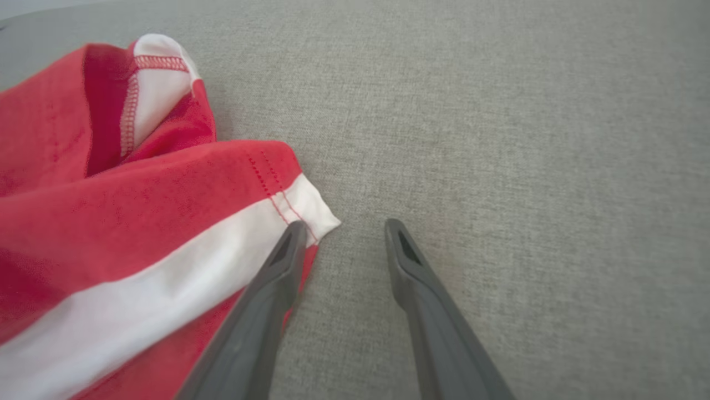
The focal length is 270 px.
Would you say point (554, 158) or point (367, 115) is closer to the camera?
point (554, 158)

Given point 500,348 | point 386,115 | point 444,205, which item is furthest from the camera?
point 386,115

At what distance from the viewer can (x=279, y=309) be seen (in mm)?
77

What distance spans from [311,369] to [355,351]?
17 millimetres

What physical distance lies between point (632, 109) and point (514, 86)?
0.052 meters

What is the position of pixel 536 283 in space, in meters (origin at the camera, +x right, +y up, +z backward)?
(0.064, -0.022, -0.095)

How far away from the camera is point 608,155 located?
10.8 centimetres

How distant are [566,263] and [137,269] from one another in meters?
0.150

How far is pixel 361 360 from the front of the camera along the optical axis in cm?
9.4

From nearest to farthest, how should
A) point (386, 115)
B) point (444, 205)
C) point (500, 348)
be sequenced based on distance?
point (500, 348) < point (444, 205) < point (386, 115)

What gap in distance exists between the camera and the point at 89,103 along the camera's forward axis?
4.14 inches

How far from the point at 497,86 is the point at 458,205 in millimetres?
69

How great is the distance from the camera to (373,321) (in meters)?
0.098

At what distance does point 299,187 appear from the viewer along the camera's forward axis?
0.375 ft

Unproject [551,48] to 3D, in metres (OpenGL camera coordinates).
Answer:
(0.103, 0.091, -0.137)

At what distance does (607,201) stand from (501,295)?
0.189 ft

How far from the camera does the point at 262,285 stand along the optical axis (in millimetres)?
78

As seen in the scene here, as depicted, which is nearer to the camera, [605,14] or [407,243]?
[407,243]

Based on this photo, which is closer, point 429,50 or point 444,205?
point 444,205

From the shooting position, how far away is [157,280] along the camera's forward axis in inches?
3.51

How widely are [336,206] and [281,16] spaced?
0.159m

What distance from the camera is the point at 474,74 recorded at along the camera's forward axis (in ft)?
0.442

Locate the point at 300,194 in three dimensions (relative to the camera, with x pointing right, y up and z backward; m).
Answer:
(-0.023, 0.011, -0.114)
